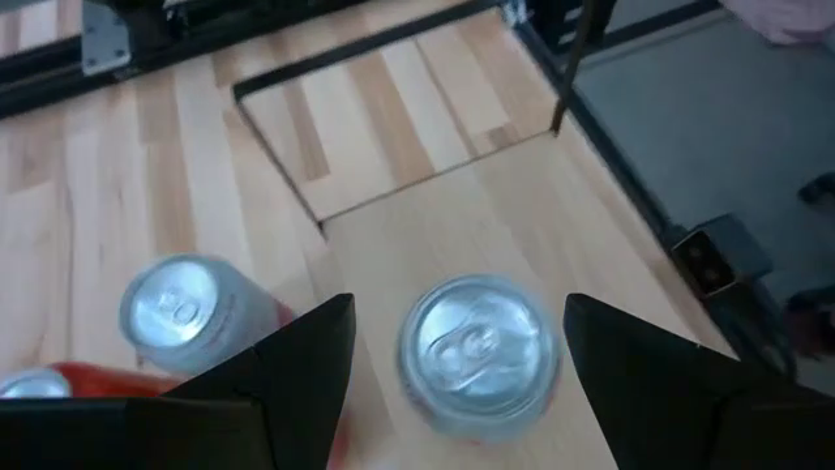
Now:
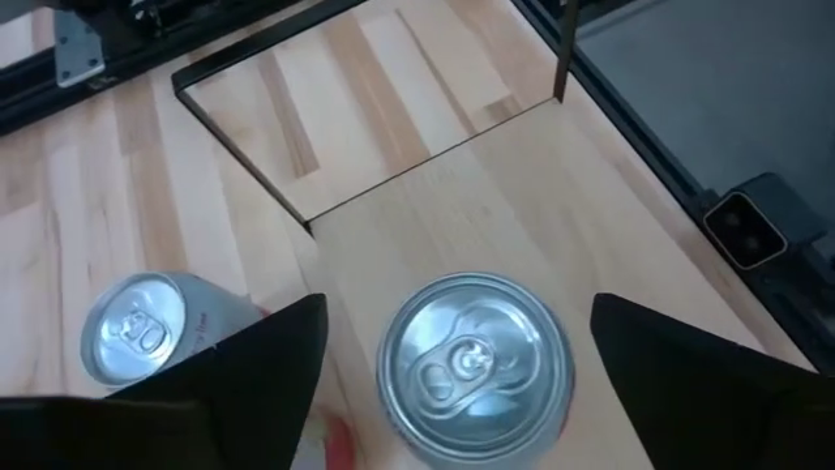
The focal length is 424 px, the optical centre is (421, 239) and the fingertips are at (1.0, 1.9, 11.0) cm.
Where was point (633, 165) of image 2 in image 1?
[618, 199]
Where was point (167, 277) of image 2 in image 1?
[202, 260]
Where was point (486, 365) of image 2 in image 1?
[491, 348]
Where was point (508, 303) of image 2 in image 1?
[509, 302]
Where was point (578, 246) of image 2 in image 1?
[564, 263]
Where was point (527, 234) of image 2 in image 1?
[520, 249]
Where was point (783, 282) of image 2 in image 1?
[735, 311]
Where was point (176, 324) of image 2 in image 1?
[209, 301]
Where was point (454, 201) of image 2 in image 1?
[456, 215]
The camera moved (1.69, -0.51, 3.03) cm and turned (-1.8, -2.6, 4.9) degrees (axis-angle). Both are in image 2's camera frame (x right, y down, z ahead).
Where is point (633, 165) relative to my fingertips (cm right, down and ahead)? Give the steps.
In image 1: (618, 199)
Lens distortion: small
With the camera's turn undone = (618, 199) rotated by (1.8, 2.6, -4.9) degrees = (638, 166)
Parallax in x = 638 - 633 = 5 px, too small to triangulate
Estimated depth ≈ 31.3 cm
Right of the camera ≈ 15.8 cm
Down from the camera ≈ -5.5 cm
Offset = (right, down, depth) - fingertips = (15.8, -5.5, 31.3) - (1.0, 1.9, 11.0) = (14.8, -7.4, 20.3) cm
If I closed now, would that point be between the fingertips? no
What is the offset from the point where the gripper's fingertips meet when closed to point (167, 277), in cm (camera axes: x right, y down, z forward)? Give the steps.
In image 1: (202, 260)
Lens distortion: small
With the camera's turn undone = (202, 260) rotated by (1.8, 2.6, -4.9) degrees = (228, 264)
Parallax in x = 228 - 167 = 61 px
Pixels from centre = 228 - 421 = -193 px
Depth = (focal length × move right - pixels from centre × move ahead) / parallax = (424 × 1.69 - (-193) × 3.03) / 61 = (716.56 - (-584.79)) / 61 = 1301.35 / 61 = 21.3 cm
Right of the camera = (x - centre x) × depth / focal length = (167 - 421) × 21.3 / 424 = -12.8 cm
Down from the camera = (y - centre y) × depth / focal length = (277 - 239) × 21.3 / 424 = 1.9 cm
Offset = (right, down, depth) - fingertips = (-12.8, 1.9, 21.3) - (1.0, 1.9, 11.0) = (-13.8, 0.0, 10.3) cm
If I closed now, would that point be between the fingertips? no
